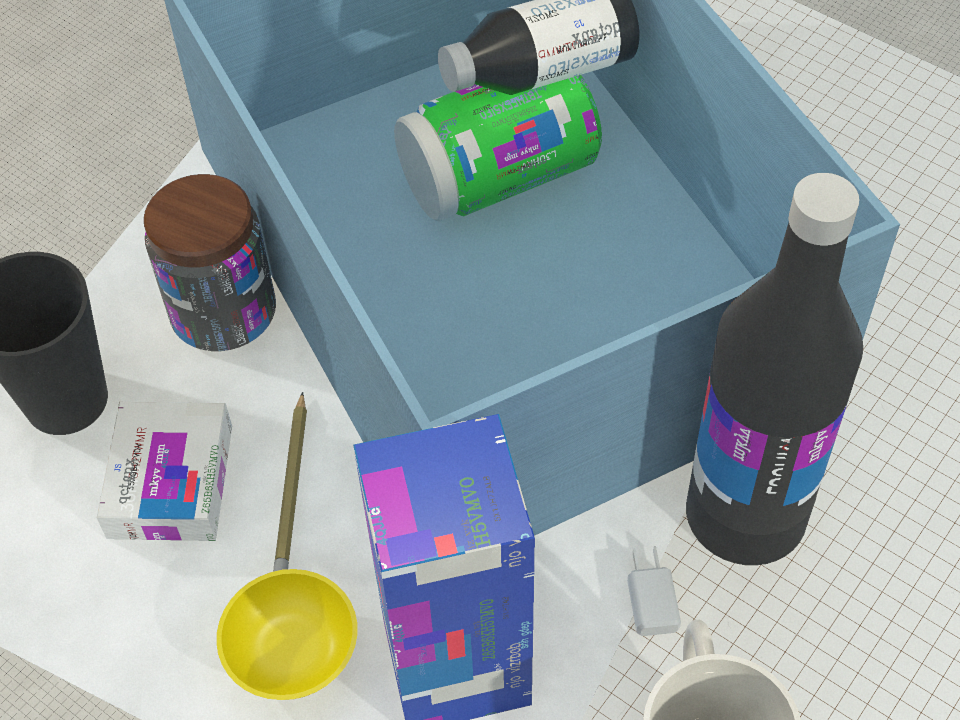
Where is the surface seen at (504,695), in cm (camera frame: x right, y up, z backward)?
(1.4, -19.0, -86.4)

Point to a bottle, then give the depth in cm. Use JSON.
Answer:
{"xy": [778, 387], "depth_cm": 77.8}

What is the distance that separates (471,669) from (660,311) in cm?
32.2

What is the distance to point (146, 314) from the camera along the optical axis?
105.2cm

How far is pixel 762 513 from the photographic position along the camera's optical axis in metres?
0.880

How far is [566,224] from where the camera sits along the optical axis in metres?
1.086

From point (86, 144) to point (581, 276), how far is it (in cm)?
117.7

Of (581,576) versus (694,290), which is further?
(694,290)

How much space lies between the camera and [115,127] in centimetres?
206.3

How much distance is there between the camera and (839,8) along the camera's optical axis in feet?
7.096

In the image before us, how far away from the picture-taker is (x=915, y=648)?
90.2cm

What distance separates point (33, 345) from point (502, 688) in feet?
1.278

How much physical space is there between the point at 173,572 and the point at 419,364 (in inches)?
8.33

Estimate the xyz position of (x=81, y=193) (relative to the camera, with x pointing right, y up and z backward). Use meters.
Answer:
(-0.522, 0.218, -1.997)

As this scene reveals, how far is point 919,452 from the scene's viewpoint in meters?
0.977

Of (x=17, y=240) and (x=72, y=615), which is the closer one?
(x=72, y=615)

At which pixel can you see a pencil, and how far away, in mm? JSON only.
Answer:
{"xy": [290, 486], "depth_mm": 963}

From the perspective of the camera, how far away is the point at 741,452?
836 mm

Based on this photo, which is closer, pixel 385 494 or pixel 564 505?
pixel 385 494
